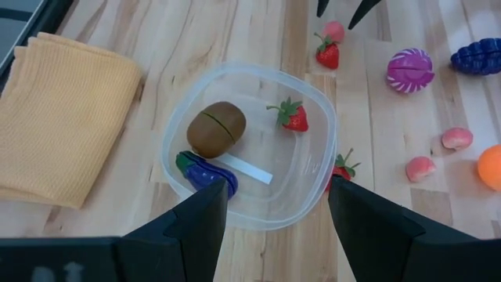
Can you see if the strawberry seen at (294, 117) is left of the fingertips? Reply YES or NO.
NO
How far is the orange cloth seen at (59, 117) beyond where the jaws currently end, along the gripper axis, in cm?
About 17.4 centimeters
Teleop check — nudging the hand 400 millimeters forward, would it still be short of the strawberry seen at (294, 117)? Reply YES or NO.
NO
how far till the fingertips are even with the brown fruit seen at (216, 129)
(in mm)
About 150 millimeters
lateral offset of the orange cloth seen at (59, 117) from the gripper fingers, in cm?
22.6 centimeters to the left
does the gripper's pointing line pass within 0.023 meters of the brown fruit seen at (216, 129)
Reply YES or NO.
NO
